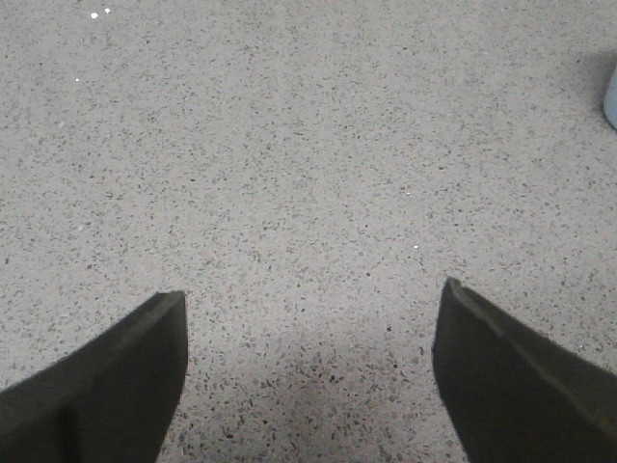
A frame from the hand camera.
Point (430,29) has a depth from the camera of 39.2 centimeters.
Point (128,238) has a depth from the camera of 28.6 centimeters.
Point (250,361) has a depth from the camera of 24.8 centimeters.
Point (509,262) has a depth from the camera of 28.1 centimeters.
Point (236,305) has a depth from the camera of 26.5 centimeters.
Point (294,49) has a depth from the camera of 37.8 centimeters.
